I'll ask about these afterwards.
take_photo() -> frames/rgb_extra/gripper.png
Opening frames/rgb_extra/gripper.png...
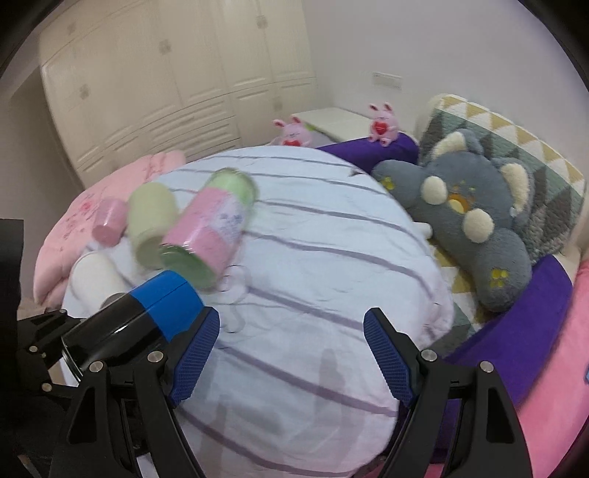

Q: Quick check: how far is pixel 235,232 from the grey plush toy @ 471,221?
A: approx. 23.0 inches
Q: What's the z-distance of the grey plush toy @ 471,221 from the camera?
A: approx. 17.9 inches
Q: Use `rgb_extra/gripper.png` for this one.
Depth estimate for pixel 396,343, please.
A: approx. 3.1 inches
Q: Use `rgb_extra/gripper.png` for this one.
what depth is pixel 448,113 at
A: approx. 22.2 inches
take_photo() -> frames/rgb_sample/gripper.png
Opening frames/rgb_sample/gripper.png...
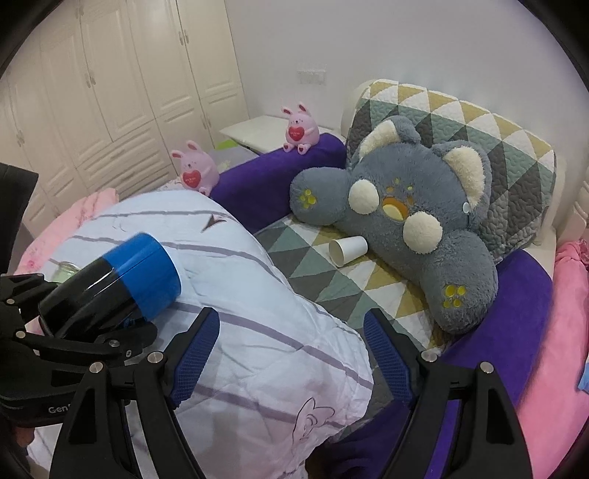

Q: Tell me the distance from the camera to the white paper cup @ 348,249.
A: approx. 21.9 inches
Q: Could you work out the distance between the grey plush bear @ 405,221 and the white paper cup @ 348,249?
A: approx. 6.3 inches
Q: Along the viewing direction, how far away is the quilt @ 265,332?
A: approx. 6.3 inches
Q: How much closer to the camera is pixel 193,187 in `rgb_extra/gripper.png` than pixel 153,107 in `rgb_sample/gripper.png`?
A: 35.5 inches
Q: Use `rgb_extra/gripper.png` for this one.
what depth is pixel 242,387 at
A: approx. 5.7 inches
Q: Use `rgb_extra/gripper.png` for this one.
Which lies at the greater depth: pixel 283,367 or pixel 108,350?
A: pixel 283,367
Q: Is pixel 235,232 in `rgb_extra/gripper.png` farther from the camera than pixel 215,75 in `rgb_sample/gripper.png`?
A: nope
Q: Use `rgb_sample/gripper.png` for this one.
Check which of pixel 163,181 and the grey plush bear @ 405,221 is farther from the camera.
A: pixel 163,181
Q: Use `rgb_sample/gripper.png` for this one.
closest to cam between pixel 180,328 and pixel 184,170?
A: pixel 180,328
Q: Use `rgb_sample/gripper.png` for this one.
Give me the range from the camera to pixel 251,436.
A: approx. 4.3 inches
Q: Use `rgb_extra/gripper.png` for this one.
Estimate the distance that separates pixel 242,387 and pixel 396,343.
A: approx. 4.7 inches
